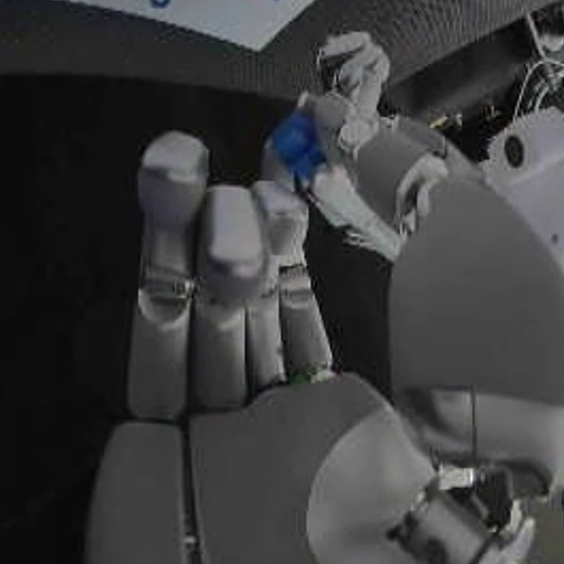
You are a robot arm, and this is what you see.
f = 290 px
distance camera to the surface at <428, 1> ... 28.6 cm
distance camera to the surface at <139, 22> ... 19.8 cm
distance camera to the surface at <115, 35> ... 19.9 cm
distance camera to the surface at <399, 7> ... 29.4 cm
